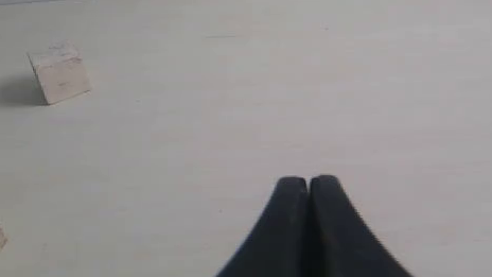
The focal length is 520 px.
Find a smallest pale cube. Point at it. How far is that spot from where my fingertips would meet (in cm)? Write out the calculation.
Where the fingertips would meet: at (308, 217), depth ≈ 12.0 cm
Smallest pale cube: at (59, 68), depth ≈ 47.3 cm
Forward = object depth − fingertip depth = 47.3 − 12.0 = 35.3 cm
Right of the fingertips ≈ -21.9 cm
Down from the fingertips ≈ -3.5 cm
Straight-line distance = √(forward² + right² + down²) = √(35.3² + (-21.9)² + (-3.5)²) = 41.7 cm
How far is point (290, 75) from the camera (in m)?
0.50
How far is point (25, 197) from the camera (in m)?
0.39
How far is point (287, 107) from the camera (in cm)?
45.9
